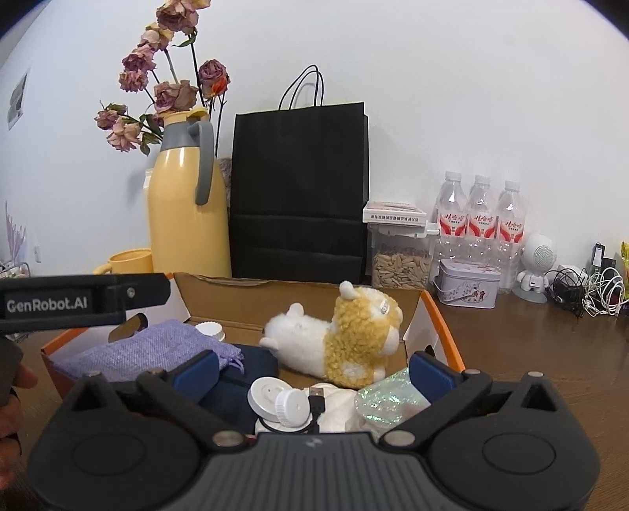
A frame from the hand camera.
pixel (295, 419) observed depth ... 20 centimetres
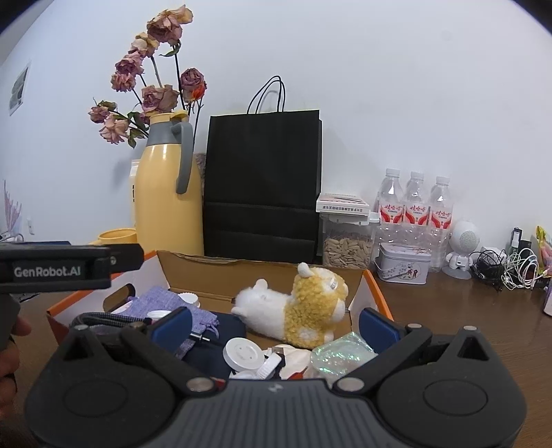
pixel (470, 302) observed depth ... 38 centimetres
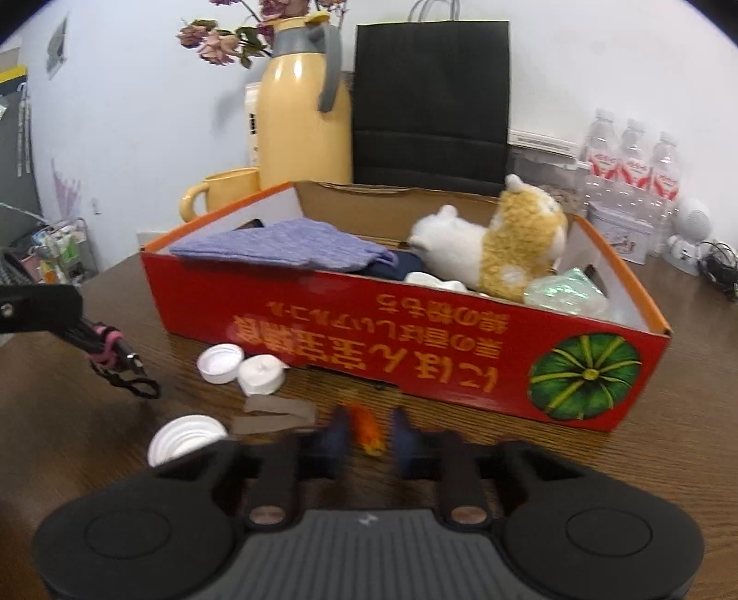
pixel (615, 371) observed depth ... 13 centimetres
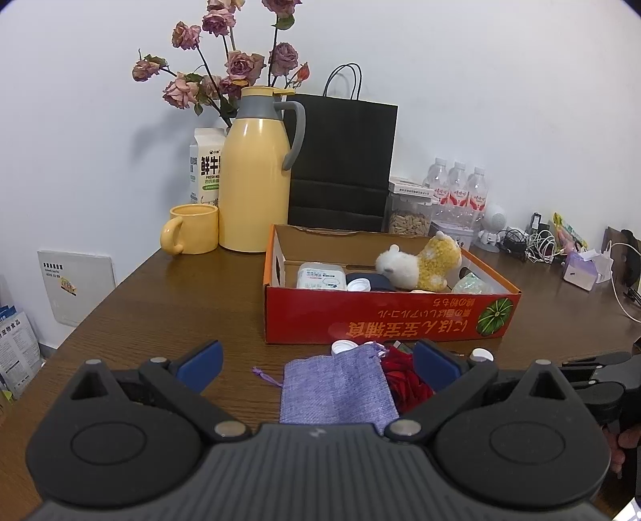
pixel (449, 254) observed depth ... 41 centimetres
